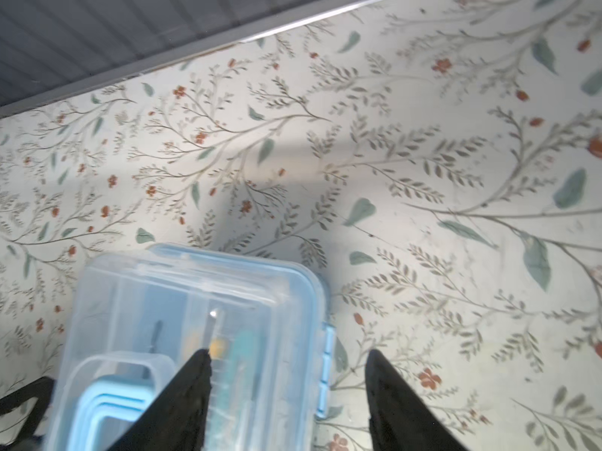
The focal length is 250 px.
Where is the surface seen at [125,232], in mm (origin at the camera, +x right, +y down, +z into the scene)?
(-226, 8, 314)

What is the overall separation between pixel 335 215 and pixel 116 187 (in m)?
0.297

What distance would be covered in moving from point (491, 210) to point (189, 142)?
1.033 ft

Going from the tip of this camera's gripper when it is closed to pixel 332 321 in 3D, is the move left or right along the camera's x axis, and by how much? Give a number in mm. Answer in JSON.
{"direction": "right", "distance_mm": 33}

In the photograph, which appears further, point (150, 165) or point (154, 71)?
point (154, 71)

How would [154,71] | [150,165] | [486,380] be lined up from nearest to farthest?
[486,380]
[150,165]
[154,71]

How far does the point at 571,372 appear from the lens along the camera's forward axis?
0.182 meters

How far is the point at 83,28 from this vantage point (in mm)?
331

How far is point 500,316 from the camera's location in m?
0.197

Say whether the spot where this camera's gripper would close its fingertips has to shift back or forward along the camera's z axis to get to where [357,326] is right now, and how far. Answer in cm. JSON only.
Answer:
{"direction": "forward", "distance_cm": 12.8}

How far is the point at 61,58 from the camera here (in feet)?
1.236

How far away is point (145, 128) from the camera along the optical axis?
0.329 meters

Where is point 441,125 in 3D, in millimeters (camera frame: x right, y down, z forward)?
(121, -82, 226)

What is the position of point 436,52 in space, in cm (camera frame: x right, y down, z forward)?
(12.3, -14.9, 23.5)

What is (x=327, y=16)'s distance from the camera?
0.278 metres

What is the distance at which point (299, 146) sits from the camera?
261 mm

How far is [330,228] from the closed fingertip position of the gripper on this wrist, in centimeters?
15.6

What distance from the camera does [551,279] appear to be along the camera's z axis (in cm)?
19.1

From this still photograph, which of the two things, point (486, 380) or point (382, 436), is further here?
point (486, 380)

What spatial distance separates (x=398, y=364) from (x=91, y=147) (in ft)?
1.520

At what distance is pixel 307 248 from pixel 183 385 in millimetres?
177

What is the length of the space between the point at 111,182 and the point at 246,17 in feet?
0.899

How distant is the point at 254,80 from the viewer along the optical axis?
28.9cm

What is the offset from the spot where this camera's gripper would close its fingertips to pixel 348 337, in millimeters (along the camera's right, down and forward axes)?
(47, 42, 128)

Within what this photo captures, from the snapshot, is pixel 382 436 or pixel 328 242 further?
pixel 328 242

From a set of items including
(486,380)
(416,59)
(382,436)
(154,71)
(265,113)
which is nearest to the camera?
(382,436)

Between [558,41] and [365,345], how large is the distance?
0.276 m
